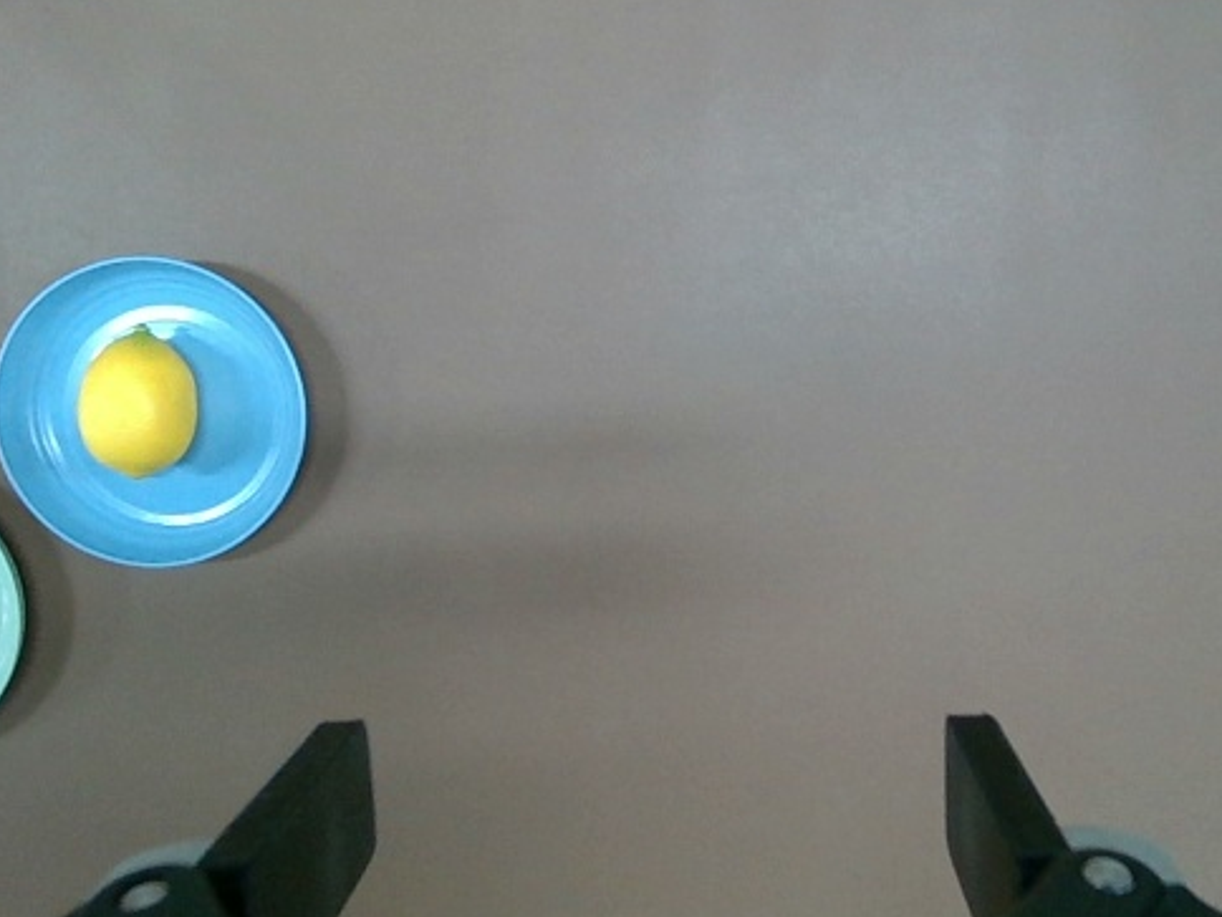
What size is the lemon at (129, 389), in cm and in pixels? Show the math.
True size ≈ 8.0 cm
Edges: (108, 347), (168, 466)
Apparent size = √((168 − 108)² + (466 − 347)²) = 133 px
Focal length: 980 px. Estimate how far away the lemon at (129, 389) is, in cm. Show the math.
Depth = focal length × true size ÷ apparent size = 980 × 8.0 ÷ 133 = 58.9 cm
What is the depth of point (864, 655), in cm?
65.5
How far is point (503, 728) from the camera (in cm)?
65.9
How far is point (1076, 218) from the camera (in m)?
0.632
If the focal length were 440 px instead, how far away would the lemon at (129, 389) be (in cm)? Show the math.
Depth = focal length × true size ÷ apparent size = 440 × 8.0 ÷ 133 = 26.5 cm
